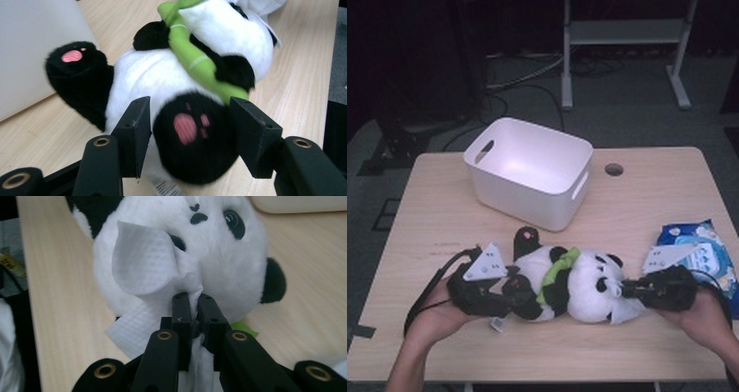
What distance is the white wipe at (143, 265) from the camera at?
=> Roughly 9.7 cm
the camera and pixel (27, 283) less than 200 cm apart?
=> Yep
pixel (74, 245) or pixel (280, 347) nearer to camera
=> Pixel (280, 347)
